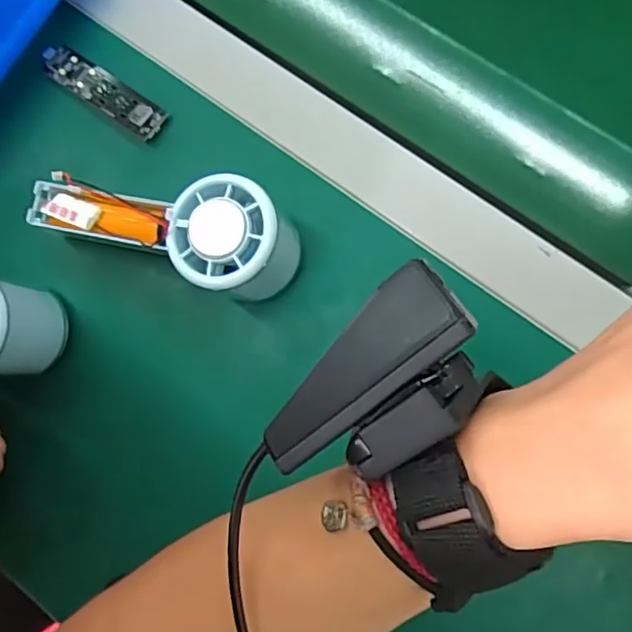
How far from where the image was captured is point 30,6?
38.7cm

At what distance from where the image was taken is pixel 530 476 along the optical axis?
0.154 metres

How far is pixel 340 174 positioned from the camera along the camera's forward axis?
357 millimetres

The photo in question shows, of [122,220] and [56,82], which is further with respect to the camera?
[56,82]

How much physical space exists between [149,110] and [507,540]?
1.044 ft

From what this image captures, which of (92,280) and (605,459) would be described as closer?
(605,459)

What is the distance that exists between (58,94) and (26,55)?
3.3 cm

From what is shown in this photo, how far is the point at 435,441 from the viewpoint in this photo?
163mm

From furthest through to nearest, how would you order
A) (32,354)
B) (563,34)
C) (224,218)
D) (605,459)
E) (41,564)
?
1. (563,34)
2. (41,564)
3. (32,354)
4. (224,218)
5. (605,459)

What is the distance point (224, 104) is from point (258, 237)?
12.3 cm

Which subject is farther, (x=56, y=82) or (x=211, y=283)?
(x=56, y=82)

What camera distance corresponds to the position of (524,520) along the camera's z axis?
15.4 centimetres

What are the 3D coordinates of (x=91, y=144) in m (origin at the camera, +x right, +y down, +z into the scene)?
(-0.140, -0.107, 0.378)

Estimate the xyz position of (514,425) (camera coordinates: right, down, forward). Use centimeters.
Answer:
(5.4, 2.9, 16.4)

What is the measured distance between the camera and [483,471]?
0.530 ft

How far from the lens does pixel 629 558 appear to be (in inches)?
12.58

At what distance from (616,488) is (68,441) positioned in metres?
0.325

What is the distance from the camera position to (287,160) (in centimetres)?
36.5

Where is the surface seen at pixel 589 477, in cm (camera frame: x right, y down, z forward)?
(6.6, 3.9, 14.8)

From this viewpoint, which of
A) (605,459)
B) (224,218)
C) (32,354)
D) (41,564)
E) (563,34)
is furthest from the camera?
(563,34)

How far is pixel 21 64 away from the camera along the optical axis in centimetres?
38.0

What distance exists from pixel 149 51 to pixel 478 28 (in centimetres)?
79.4

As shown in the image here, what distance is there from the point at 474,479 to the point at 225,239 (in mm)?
182
